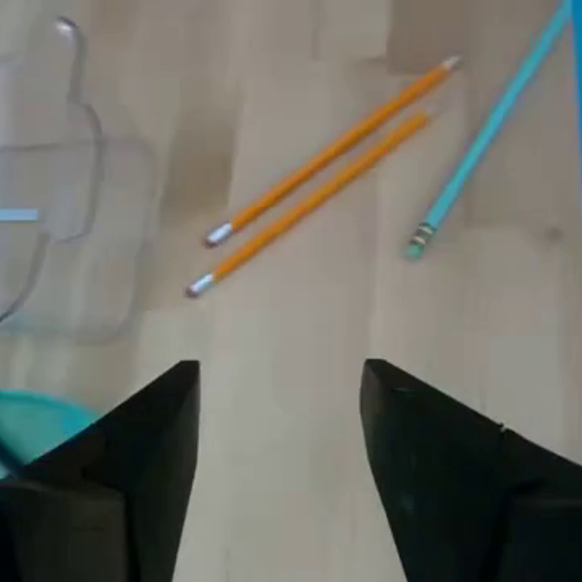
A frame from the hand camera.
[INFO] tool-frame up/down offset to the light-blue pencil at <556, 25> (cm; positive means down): -10.1
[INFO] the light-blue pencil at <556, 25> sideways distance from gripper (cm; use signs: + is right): +17.3
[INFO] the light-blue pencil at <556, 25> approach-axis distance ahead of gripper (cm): 23.7
